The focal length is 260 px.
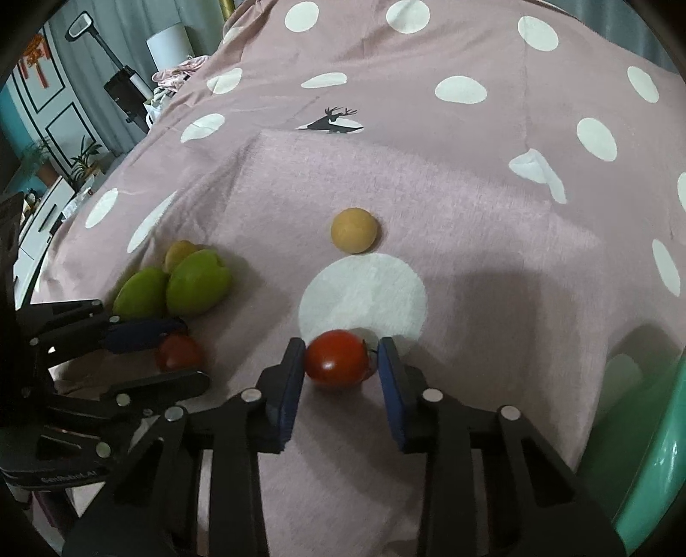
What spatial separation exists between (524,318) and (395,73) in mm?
364

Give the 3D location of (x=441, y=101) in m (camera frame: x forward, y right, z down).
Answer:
(0.246, 0.116, -0.212)

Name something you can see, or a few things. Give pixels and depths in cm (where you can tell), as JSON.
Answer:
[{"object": "lamp", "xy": [169, 45]}, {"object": "bright red tomato", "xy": [336, 359], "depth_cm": 10.5}, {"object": "tan ball-shaped fruit", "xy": [354, 230], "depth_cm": 14.2}, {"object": "teal bowl", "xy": [662, 457]}]

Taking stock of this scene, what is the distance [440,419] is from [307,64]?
494 millimetres

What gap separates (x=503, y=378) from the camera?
0.098 m

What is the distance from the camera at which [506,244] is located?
130 millimetres

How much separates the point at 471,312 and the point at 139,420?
0.571ft

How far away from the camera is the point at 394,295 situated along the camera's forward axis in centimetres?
14.0

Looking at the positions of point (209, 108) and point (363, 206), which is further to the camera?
point (209, 108)

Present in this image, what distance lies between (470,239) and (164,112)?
0.559 meters

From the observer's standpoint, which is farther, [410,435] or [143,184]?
[143,184]

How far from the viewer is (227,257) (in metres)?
0.166

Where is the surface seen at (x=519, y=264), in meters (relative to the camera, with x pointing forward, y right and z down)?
(0.125, 0.098, -0.009)

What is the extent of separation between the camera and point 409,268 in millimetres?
145

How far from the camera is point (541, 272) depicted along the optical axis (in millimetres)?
117

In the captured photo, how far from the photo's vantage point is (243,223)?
0.175 m

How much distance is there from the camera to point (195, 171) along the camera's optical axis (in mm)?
202

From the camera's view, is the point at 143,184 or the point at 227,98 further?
the point at 227,98
